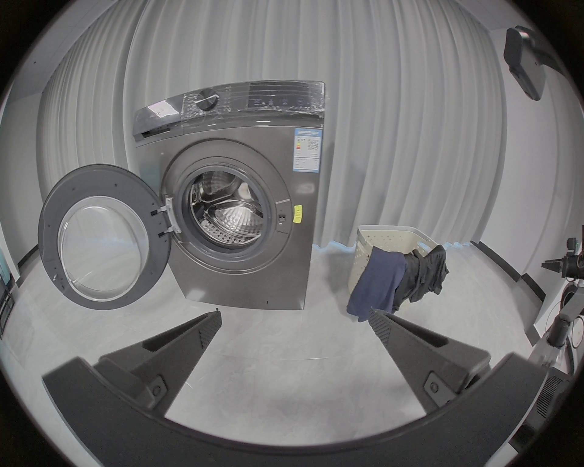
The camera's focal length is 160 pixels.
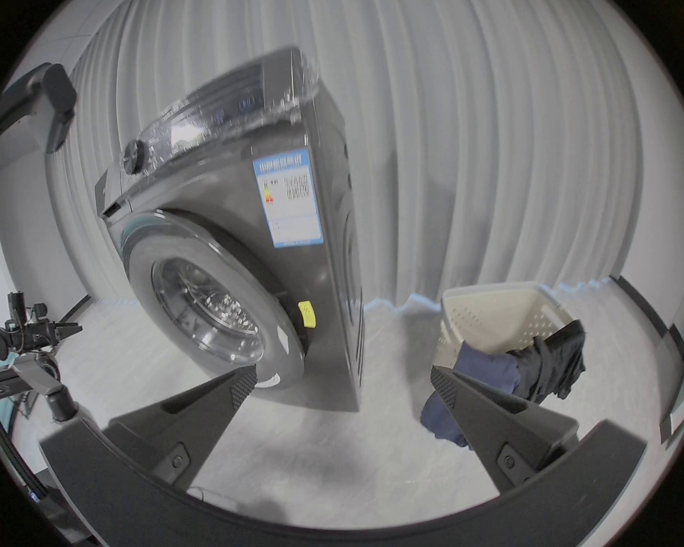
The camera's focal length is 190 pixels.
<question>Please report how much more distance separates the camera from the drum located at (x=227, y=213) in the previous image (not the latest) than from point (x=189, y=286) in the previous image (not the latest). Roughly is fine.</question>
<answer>About 132 millimeters.</answer>
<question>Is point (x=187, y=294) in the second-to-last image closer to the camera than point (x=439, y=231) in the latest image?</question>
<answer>Yes.</answer>
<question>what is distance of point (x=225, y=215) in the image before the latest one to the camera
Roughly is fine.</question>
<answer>About 756 millimeters.</answer>
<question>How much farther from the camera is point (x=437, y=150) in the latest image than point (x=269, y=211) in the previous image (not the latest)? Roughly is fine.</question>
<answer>144 millimeters.</answer>
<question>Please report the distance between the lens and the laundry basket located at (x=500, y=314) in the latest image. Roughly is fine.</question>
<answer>About 524 millimeters.</answer>
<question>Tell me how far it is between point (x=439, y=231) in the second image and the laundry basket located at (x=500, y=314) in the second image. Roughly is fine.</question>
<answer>About 411 millimeters.</answer>
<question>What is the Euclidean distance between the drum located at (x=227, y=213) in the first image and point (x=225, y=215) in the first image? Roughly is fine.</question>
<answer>About 17 millimeters.</answer>
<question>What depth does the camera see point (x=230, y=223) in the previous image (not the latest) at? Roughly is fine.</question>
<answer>About 759 millimeters.</answer>
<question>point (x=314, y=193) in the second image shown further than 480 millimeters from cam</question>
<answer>No.</answer>
